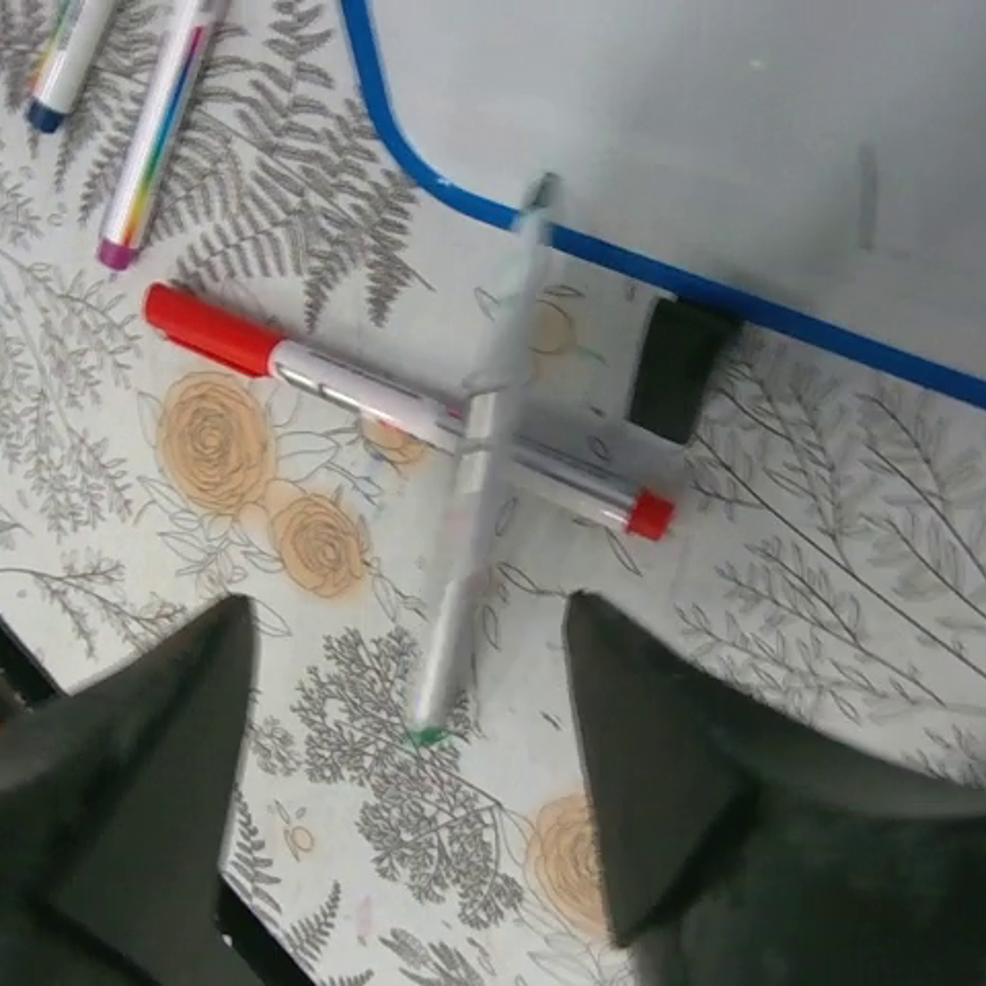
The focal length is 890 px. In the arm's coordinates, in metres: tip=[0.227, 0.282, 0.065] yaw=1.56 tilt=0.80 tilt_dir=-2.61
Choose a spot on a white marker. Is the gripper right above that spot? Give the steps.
White marker: pixel (50, 77)
Spot straight below the gripper: (539, 532)
Error right in the image ≈ -0.131 m
Error up in the image ≈ 0.111 m
Image right, in the arm's axes = (cos(yaw), sin(yaw)) = (cos(1.56), sin(1.56)) = (0.011, 1.000)
Image up, in the arm's axes = (-sin(yaw), cos(yaw)) = (-1.000, 0.011)
Move = error right × image right + error up × image up = -0.131 × (0.011, 1.000) + 0.111 × (-1.000, 0.011) = (-0.112, -0.130) m
Target = tip + move = (0.227, 0.282) + (-0.112, -0.130) = (0.115, 0.152) m
Distance to move = √((-0.112)² + (-0.130)²) = 0.172 m
Lined up (within 0.02 m)? 0.172 ≥ 0.02, so no
